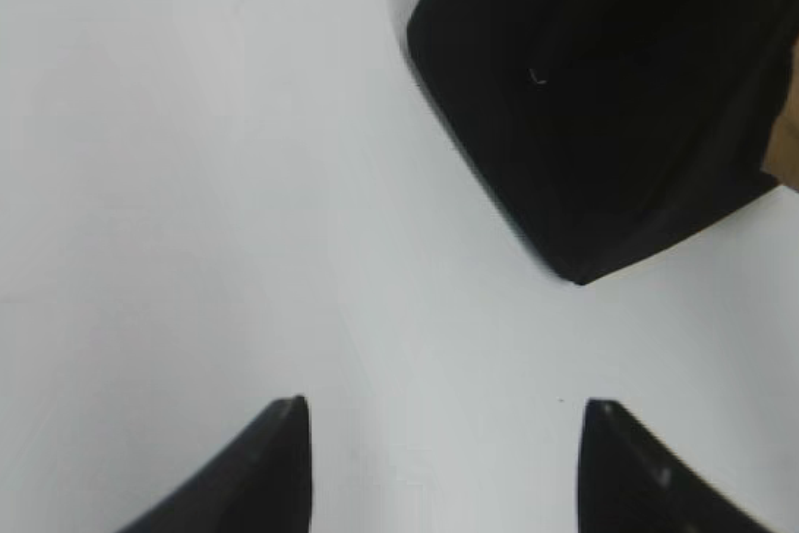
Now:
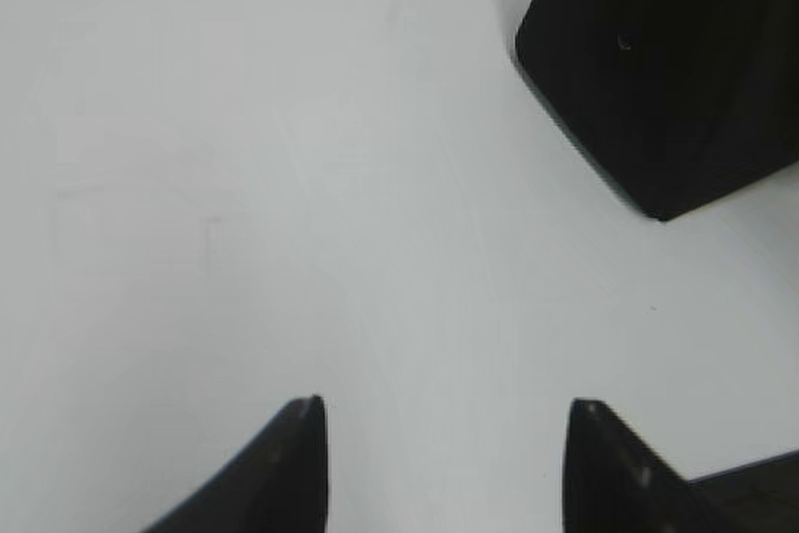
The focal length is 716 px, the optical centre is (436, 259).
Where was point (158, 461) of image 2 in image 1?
out of view
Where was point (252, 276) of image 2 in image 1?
[9, 416]
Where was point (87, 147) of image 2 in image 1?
out of view
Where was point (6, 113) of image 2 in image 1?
out of view
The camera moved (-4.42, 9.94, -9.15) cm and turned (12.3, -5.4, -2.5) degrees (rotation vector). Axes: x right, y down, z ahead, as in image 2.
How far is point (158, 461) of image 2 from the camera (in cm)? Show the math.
Same point in image 1: out of view, so can't triangulate
Estimated depth ≈ 31.4 cm
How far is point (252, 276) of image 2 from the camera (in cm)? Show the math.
Same point in image 1: (9, 416)
Lens distortion: small
Without the rotation = (9, 416) rotated by (-12.3, 5.4, 2.5) degrees = (61, 556)
Parallax in y = 556 - 276 = 280 px
Pixels from centre = 556 - 259 = 297 px
Depth = (focal length × move down - pixels from centre × move ahead) / parallax = (716 × 9.94 - 297 × (-9.15)) / 280 = (7117.04 - (-2717.55)) / 280 = 9834.59 / 280 = 35.1 cm
